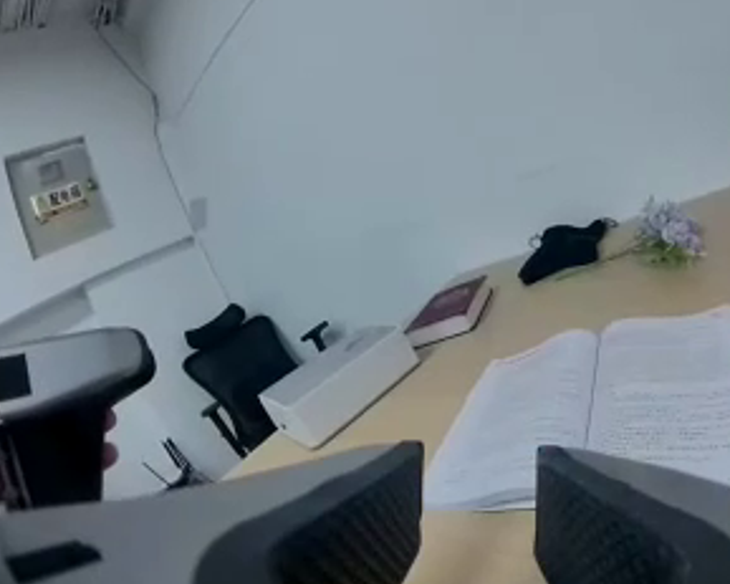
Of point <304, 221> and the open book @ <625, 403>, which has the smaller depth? Of point <304, 221> and the open book @ <625, 403>, the one in front from the camera's view is the open book @ <625, 403>.
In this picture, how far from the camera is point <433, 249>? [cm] Point <433, 249> lies at roughly 130.5 centimeters from the camera.
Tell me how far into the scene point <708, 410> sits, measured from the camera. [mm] Along the camera's viewing axis, point <708, 410> is 228 millimeters out.
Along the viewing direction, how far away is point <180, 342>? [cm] From the lens, point <180, 342> is about 214.3 centimeters away.
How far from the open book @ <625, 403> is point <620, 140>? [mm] Measured in 3D, the distance from point <620, 140> to the open book @ <625, 403> is 799 millimeters.
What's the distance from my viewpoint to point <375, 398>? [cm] The z-distance from the camera to point <375, 398> is 66.7 centimeters.
